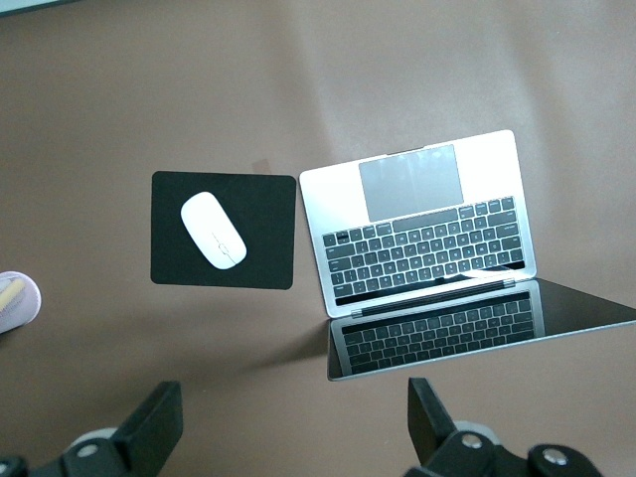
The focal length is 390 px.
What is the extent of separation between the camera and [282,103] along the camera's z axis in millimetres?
535

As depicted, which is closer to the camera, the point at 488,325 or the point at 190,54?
the point at 488,325

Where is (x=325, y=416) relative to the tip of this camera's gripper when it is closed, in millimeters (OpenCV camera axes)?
(17, 193, 399)

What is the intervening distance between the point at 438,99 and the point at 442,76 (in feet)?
0.11

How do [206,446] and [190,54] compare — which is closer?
[190,54]

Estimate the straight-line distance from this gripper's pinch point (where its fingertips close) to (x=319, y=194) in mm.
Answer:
394

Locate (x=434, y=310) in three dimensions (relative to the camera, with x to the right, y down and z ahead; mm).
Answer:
(148, 88, 499)

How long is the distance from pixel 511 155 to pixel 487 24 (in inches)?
7.18

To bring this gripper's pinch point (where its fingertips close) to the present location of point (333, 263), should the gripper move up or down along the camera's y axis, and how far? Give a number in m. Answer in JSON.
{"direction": "up", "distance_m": 0.033}

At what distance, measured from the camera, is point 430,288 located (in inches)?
21.38

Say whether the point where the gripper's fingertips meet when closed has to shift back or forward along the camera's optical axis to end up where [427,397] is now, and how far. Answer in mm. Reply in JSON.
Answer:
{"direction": "back", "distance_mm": 34}

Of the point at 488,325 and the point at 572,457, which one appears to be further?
the point at 488,325

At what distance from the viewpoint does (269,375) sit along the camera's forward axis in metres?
0.56

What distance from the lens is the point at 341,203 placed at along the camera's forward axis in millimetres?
536

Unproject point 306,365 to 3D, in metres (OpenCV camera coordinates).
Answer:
(-0.021, 0.178, 0.559)

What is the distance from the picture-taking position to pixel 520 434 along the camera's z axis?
56.1cm

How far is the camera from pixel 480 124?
532 mm

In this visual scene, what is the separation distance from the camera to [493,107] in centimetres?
53.0

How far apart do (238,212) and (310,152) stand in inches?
5.20

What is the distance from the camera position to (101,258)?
1.816 ft

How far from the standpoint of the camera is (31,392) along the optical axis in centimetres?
56.9

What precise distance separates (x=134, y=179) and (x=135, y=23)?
21.6 cm

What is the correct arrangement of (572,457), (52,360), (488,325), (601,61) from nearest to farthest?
(572,457)
(488,325)
(601,61)
(52,360)

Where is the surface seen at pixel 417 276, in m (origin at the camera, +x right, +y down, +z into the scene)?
(0.136, 0.048, 0.542)

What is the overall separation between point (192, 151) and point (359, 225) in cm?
25.7

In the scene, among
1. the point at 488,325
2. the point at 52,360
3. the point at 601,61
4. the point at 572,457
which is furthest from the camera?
the point at 52,360

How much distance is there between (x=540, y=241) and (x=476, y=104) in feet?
0.70
